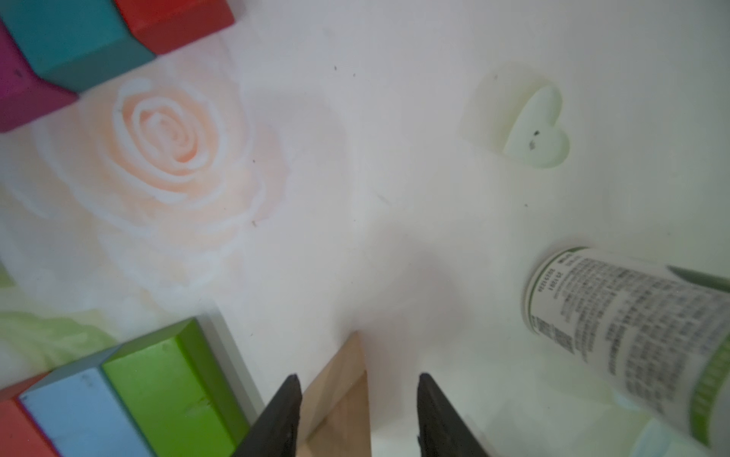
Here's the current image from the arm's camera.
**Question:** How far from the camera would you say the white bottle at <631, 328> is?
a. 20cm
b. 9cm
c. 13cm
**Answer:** b

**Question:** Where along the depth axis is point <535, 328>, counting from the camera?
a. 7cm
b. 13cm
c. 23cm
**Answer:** b

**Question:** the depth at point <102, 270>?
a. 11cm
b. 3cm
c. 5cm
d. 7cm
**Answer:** a

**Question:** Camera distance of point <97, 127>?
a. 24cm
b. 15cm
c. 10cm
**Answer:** c

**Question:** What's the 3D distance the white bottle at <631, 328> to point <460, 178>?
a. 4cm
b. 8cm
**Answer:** b

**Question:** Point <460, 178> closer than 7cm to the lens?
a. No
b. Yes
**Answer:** a

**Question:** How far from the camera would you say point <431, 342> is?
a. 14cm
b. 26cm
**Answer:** a

